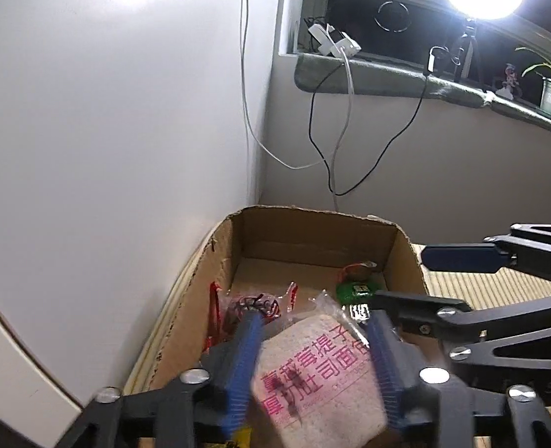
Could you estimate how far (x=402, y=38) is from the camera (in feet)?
3.66

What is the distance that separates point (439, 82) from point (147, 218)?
1.978 ft

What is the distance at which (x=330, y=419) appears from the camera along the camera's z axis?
0.449 ft

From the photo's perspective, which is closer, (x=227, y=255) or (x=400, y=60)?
(x=227, y=255)

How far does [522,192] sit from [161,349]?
0.83m

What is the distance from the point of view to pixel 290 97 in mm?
601

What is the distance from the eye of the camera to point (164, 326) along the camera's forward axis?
252 mm

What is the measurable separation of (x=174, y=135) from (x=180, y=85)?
4.6cm

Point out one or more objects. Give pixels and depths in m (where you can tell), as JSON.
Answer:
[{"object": "window sill", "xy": [394, 77]}, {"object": "bread pack", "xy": [325, 395], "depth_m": 0.150}]

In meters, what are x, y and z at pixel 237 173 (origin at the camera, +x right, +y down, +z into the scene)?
(-0.063, -0.082, 0.493)

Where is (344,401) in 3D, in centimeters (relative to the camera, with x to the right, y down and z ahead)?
(3.5, 9.7, 14.3)

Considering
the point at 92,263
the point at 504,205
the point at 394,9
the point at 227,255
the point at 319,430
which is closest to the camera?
the point at 319,430

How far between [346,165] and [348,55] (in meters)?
0.25

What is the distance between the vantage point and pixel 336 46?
56.7cm

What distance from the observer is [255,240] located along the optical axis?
1.038ft

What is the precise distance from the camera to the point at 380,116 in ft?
1.92

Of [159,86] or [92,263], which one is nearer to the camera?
[92,263]

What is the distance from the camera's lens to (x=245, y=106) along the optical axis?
455mm
